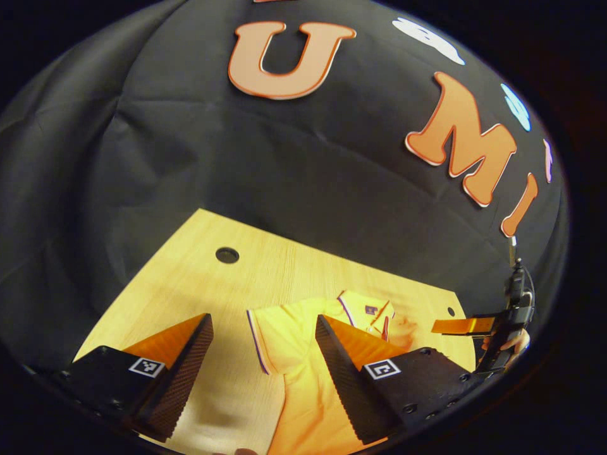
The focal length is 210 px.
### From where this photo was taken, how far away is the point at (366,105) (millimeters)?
about 353 millimeters

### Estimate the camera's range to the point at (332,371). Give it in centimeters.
about 9.5 centimeters

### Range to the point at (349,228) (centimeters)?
about 56.5 centimeters

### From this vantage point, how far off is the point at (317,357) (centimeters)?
about 30.5 centimeters

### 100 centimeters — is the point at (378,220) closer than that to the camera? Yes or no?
yes

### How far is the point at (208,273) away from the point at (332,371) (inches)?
about 14.4 inches

